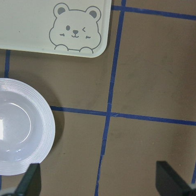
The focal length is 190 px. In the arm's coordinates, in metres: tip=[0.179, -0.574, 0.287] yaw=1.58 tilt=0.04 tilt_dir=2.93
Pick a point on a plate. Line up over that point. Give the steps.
Plate: pixel (4, 126)
Going straight down, the gripper lands at: (87, 113)
Gap right in the image ≈ -0.196 m
Gap up in the image ≈ -0.026 m
Image right, in the arm's axes = (cos(yaw), sin(yaw)) = (cos(1.58), sin(1.58)) = (-0.009, 1.000)
Image up, in the arm's axes = (-sin(yaw), cos(yaw)) = (-1.000, -0.009)
Move = gap right × image right + gap up × image up = -0.196 × (-0.009, 1.000) + (-0.026) × (-1.000, -0.009) = (0.028, -0.196) m
New position = tip + move = (0.179, -0.574) + (0.028, -0.196) = (0.207, -0.770) m
Length of the move = √(0.028² + (-0.196)²) = 0.198 m
Already lined up (within 0.02 m)? 0.198 ≥ 0.02, so no
